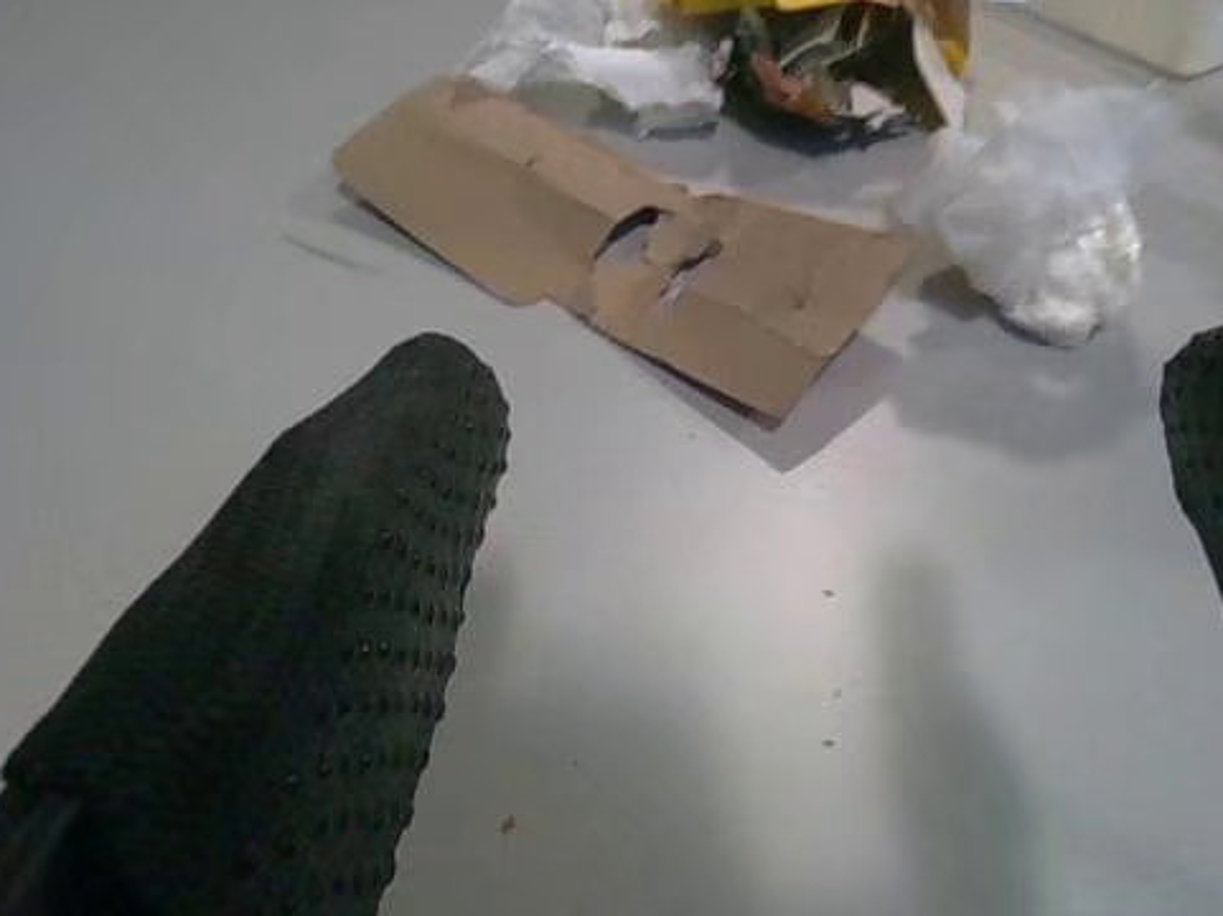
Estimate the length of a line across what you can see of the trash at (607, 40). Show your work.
True span: about 6.1 cm
Opposite edges: (506, 9), (715, 73)
Apparent span = sqrt((715 - 506)^2 + (73 - 9)^2) = 219 px
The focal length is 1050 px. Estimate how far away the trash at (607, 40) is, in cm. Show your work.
Distance = focal length * true span / apparent span = 1050 * 6.1 / 219 = 29.2 cm
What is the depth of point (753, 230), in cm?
25.3
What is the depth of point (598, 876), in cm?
15.1
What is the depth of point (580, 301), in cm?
24.9
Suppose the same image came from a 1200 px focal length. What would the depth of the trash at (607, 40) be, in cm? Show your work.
Distance = focal length * true span / apparent span = 1200 * 6.1 / 219 = 33.4 cm
